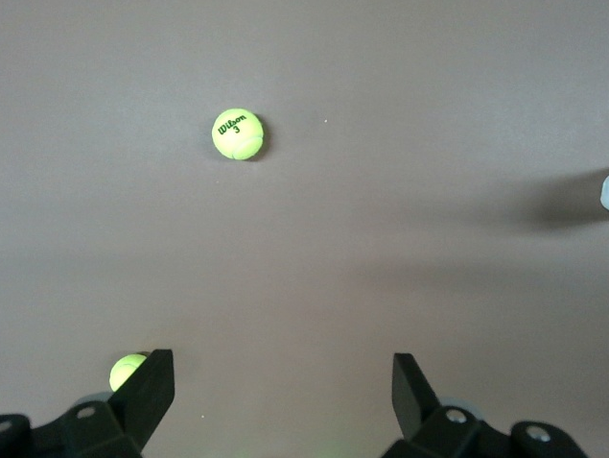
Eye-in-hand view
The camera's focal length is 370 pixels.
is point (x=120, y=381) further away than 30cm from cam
yes
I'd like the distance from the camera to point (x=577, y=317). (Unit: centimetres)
55.3cm
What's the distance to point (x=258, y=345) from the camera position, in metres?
0.600m
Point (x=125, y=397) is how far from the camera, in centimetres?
11.6cm
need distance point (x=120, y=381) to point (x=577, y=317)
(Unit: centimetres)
71.0cm
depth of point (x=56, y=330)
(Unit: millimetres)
624mm
